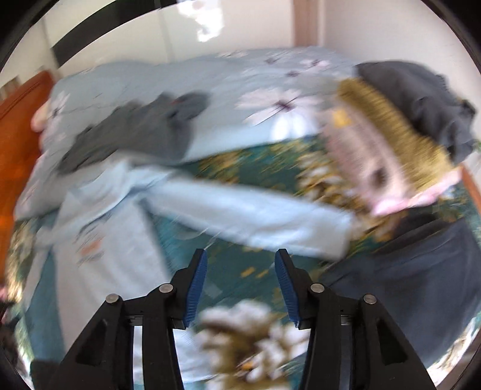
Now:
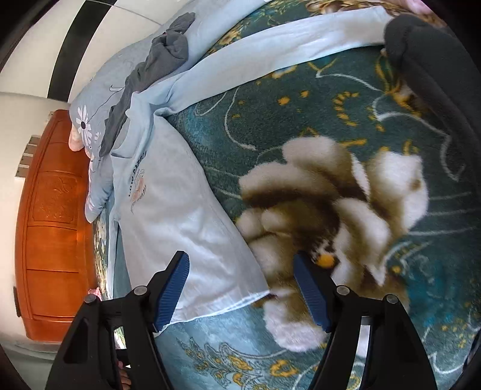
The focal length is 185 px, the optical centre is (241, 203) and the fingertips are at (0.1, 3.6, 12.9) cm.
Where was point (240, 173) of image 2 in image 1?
[203, 306]
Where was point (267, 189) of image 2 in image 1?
[220, 326]
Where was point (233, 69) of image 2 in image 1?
[217, 215]
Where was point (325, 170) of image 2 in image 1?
[256, 326]
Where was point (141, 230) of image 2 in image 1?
[86, 288]
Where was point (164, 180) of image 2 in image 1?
[126, 267]
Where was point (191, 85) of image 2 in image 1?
[175, 197]
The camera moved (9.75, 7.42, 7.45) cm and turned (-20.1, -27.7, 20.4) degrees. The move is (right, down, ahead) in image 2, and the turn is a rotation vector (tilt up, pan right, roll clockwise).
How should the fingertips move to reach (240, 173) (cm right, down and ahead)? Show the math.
Same point in image 1: (203, 306)
Lens distortion: noticeable, but triangulation still works here
With the camera's turn undone = (203, 306) rotated by (20.1, 27.7, -20.4) degrees = (318, 226)
Disparity in x = 318 − 240 = 78 px
Pixels from centre = 318 − 241 = 77 px
Depth = (focal length × move right − pixels from centre × move ahead) ÷ disparity = (185 × 9.75 − 77 × 7.45) ÷ 78 = (1803.75 − 573.65) ÷ 78 = 1230.1 ÷ 78 = 15.8 cm
Right of the camera = (x − centre x) × depth ÷ focal length = (240 − 241) × 15.8 ÷ 185 = -0.1 cm
Down from the camera = (y − centre y) × depth ÷ focal length = (173 − 203) × 15.8 ÷ 185 = -2.6 cm
Offset = (right, down, depth) − fingertips = (-0.1, -2.6, 15.8) − (0.1, 3.6, 12.9) = (-0.2, -6.2, 2.9) cm
Between the fingers? no
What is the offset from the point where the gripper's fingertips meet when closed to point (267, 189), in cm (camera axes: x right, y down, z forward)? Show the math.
Same point in image 1: (220, 326)
Lens distortion: noticeable, but triangulation still works here
With the camera's turn undone = (220, 326) rotated by (20.1, 27.7, -20.4) degrees = (341, 240)
Disparity in x = 341 − 267 = 74 px
Pixels from centre = 341 − 241 = 100 px
Depth = (focal length × move right − pixels from centre × move ahead) ÷ disparity = (185 × 9.75 − 100 × 7.45) ÷ 74 = (1803.75 − 745) ÷ 74 = 1058.75 ÷ 74 = 14.3 cm
Right of the camera = (x − centre x) × depth ÷ focal length = (267 − 241) × 14.3 ÷ 185 = 2.0 cm
Down from the camera = (y − centre y) × depth ÷ focal length = (189 − 203) × 14.3 ÷ 185 = -1.1 cm
Offset = (right, down, depth) − fingertips = (2.0, -1.1, 14.3) − (0.1, 3.6, 12.9) = (1.9, -4.7, 1.4) cm
Between the fingers? no
